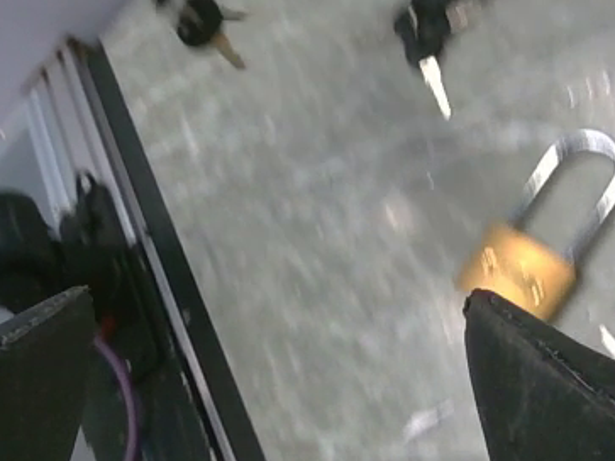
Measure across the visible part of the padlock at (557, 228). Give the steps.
Actual span ≈ 4.6 cm
Opposite edges: (519, 203), (587, 248)
Span in pixels = √((587 - 519)² + (248 - 203)²) = 82 px
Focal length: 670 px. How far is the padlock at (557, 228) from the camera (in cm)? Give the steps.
Distance from the camera = focal length × actual span / span in pixels = 670 × 4.6 / 82 = 37.6 cm
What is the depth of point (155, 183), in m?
0.595
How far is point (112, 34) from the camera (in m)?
0.685
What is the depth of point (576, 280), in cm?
36.3
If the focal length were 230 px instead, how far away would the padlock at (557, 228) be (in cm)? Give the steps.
Distance from the camera = focal length × actual span / span in pixels = 230 × 4.6 / 82 = 12.9 cm
